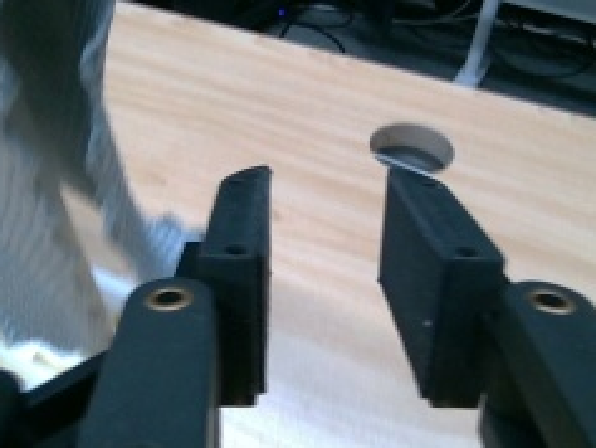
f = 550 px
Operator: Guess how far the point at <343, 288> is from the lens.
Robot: Approx. 25 cm.
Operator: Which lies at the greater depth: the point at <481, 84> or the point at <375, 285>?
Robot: The point at <481, 84>.
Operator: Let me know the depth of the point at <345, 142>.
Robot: Approx. 33 cm.
